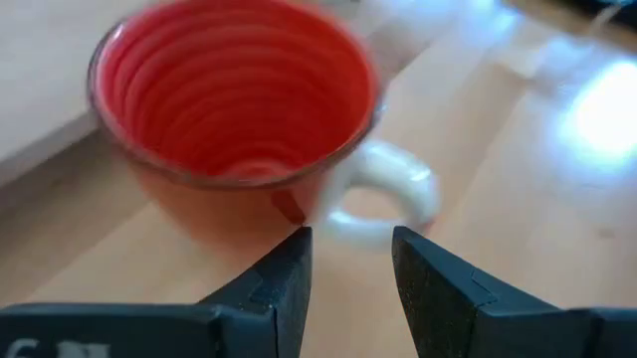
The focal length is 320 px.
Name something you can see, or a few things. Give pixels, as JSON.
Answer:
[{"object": "red mug", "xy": [229, 119]}]

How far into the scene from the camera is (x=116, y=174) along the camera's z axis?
18.4cm

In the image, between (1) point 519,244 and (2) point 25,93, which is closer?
(2) point 25,93

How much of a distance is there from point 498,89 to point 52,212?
326 mm

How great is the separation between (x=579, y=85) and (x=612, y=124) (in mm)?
49

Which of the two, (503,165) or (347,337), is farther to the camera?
(503,165)

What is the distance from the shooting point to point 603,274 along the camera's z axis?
0.195 meters

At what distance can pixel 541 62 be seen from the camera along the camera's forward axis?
30.8 cm

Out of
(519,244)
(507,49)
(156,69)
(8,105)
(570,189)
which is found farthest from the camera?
(507,49)

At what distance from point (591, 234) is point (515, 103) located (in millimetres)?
117

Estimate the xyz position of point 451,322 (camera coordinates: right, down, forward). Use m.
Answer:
(0.027, 0.029, 0.067)

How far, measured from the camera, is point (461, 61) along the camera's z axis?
289 mm

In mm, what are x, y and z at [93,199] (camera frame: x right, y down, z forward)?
(-125, 9, 174)

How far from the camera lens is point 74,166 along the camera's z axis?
0.182 meters

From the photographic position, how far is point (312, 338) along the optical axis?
0.154 metres

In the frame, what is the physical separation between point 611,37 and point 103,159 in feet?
1.647

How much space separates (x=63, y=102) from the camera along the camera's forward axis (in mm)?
150

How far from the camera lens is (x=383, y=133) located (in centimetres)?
22.9
